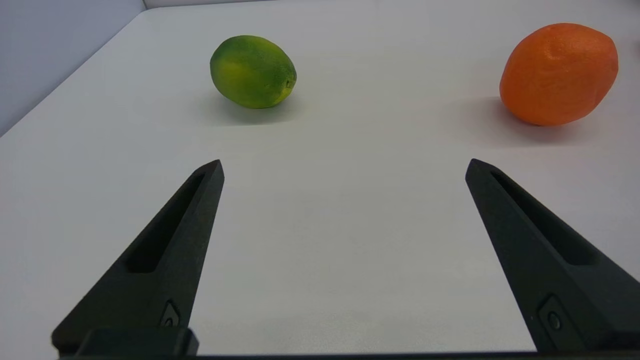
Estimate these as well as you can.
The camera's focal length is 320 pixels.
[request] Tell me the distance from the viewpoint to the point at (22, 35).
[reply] About 40.0 cm.
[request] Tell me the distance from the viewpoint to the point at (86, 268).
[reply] About 25.0 cm.
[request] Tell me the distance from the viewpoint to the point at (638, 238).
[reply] About 21.5 cm.
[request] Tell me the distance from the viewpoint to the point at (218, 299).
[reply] About 22.3 cm.
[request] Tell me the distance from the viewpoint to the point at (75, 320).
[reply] About 7.0 cm.
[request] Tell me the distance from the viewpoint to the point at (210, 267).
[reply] About 23.9 cm.
